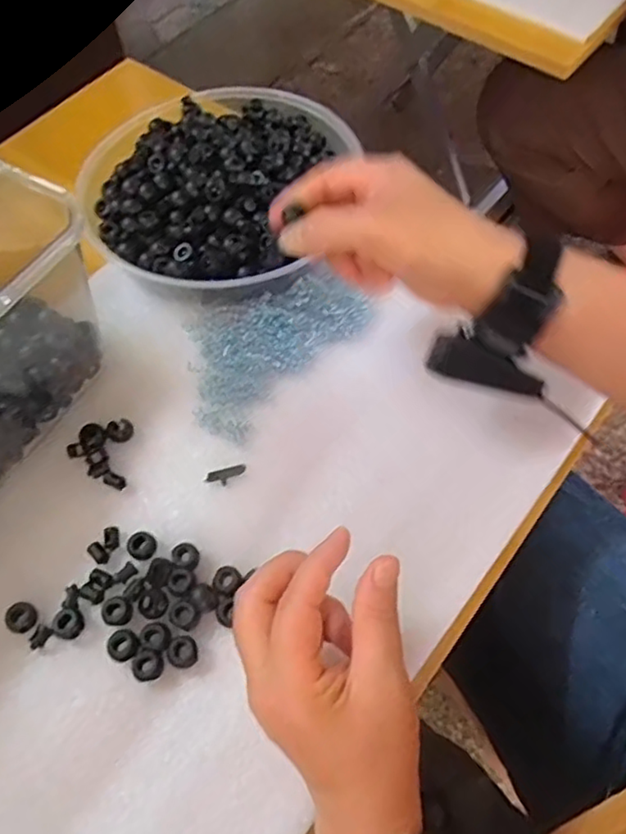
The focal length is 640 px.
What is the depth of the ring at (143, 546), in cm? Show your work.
Endpoints: (126, 545), (157, 545)
Physical span: about 2.0 cm
Span in the image = 157 - 126 = 31 px
Depth = focal length * physical span / span in the image = 640 * 2.0 / 31 = 41.3 cm
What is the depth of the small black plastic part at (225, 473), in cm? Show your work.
Endpoints: (204, 480), (246, 468)
Physical span: about 3.0 cm
Span in the image = sqrt((246 - 204)^2 + (480 - 468)^2) = 44 px
Depth = focal length * physical span / span in the image = 640 * 3.0 / 44 = 43.6 cm
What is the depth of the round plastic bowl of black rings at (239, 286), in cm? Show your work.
Endpoints: (90, 154), (363, 152)
Physical span: about 22.3 cm
Span in the image = sqrt((363 - 90)^2 + (154 - 152)^2) = 273 px
Depth = focal length * physical span / span in the image = 640 * 22.3 / 273 = 52.3 cm
